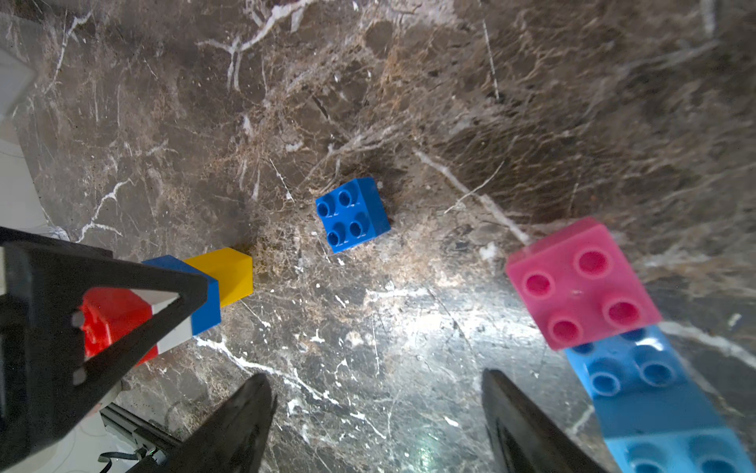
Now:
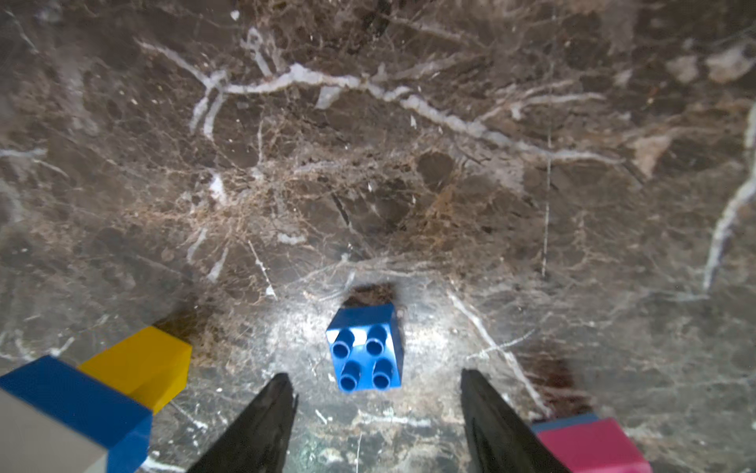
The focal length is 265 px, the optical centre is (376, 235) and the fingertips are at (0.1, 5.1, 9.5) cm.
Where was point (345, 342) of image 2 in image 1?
[325, 201]
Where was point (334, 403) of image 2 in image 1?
[347, 286]
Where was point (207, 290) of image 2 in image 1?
[253, 208]
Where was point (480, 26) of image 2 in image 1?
out of view
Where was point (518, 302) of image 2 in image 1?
[480, 137]
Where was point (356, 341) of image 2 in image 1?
[334, 200]
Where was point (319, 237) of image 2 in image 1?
[311, 137]
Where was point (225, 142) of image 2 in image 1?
[246, 88]
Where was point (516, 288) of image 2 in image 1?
[474, 122]
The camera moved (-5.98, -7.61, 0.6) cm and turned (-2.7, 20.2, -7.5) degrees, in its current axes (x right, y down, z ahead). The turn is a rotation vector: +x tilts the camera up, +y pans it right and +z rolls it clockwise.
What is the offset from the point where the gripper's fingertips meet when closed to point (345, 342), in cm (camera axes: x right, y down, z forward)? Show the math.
Same point in image 1: (325, 201)
Lens distortion: small
With the camera's turn undone = (325, 201) rotated by (2.7, -20.2, 7.5) degrees = (222, 168)
Parallax in y = 168 − 342 = -174 px
Pixels from centre = 168 − 235 = -67 px
Depth = (focal length × move down − pixels from centre × move ahead) ÷ parallax = (265 × (-7.61) − (-67) × 0.6) ÷ (-174) = (-2016.65 − (-40.2)) ÷ (-174) = -1976.45 ÷ (-174) = 11.4 cm
Right of the camera ≈ -1.4 cm
Down from the camera ≈ 4.3 cm
Offset = (right, down, depth) − fingertips = (-1.4, 4.3, 11.4) − (0.1, 5.1, 9.5) = (-1.5, -0.8, 1.9) cm
Between the fingers? no
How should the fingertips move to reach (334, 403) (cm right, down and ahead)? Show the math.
Same point in image 1: (347, 286)
Lens distortion: small
With the camera's turn undone = (347, 286) rotated by (2.7, -20.2, 7.5) degrees = (238, 267)
Parallax in y = 267 − 403 = -136 px
Pixels from centre = 267 − 235 = 32 px
Depth = (focal length × move down − pixels from centre × move ahead) ÷ parallax = (265 × (-7.61) − 32 × 0.6) ÷ (-136) = (-2016.65 − 19.2) ÷ (-136) = -2035.85 ÷ (-136) = 15.0 cm
Right of the camera ≈ -2.4 cm
Down from the camera ≈ 8.9 cm
Offset = (right, down, depth) − fingertips = (-2.4, 8.9, 15.0) − (0.1, 5.1, 9.5) = (-2.5, 3.8, 5.5) cm
Between the fingers? no
